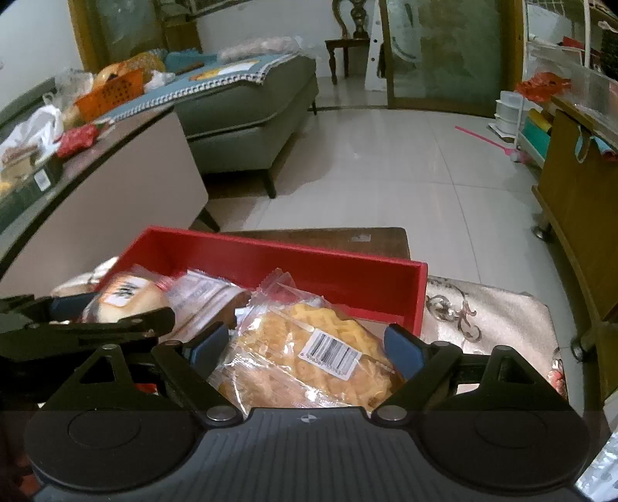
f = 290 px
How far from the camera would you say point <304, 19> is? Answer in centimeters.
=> Roughly 200.6 centimeters.
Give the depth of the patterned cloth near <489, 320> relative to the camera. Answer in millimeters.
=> It's roughly 224 millimeters from the lens.
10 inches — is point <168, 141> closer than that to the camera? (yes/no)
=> No
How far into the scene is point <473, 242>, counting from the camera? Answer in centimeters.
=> It's about 65.1 centimeters away.
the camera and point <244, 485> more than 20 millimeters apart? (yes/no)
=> Yes
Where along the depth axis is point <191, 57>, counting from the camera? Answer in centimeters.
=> I'd say 124.0 centimeters.
